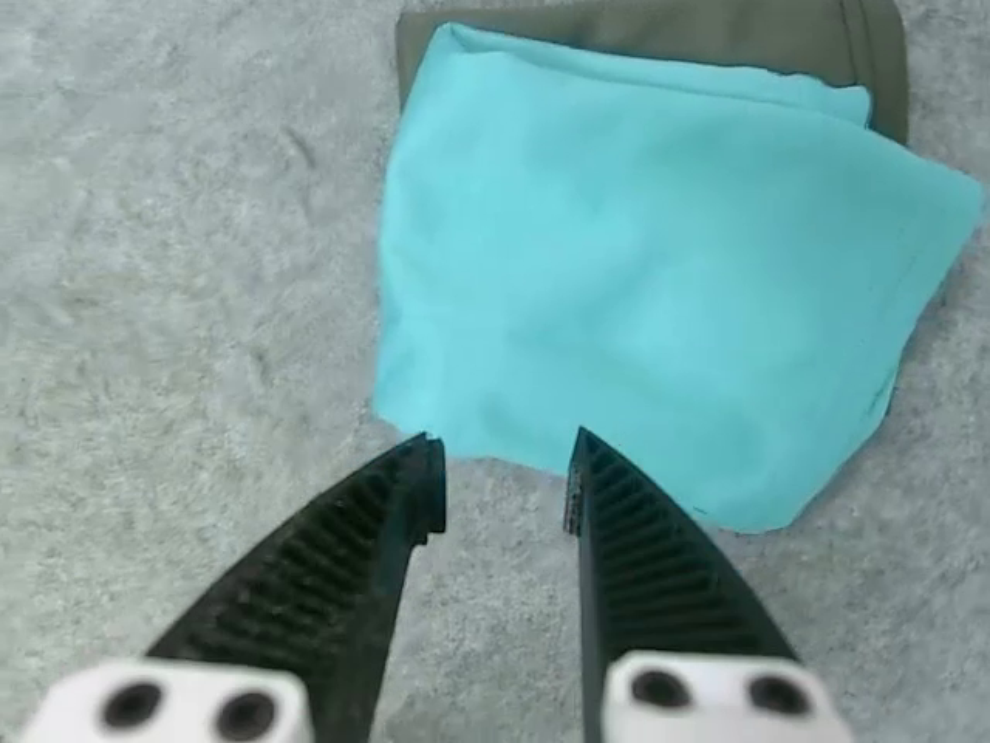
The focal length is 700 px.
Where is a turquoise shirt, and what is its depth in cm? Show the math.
Location: (665, 263)
Edges: (384, 198), (907, 338)
Apparent size = √((907 - 384)² + (338 - 198)²) = 541 px
True size ≈ 17.9 cm
Depth = focal length · true size / apparent size = 700 · 17.9 / 541 = 23.2 cm
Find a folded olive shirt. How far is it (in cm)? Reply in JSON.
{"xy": [650, 31], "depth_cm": 23.8}
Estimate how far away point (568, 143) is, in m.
0.225
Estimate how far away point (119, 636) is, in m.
0.284
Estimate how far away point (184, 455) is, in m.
0.273
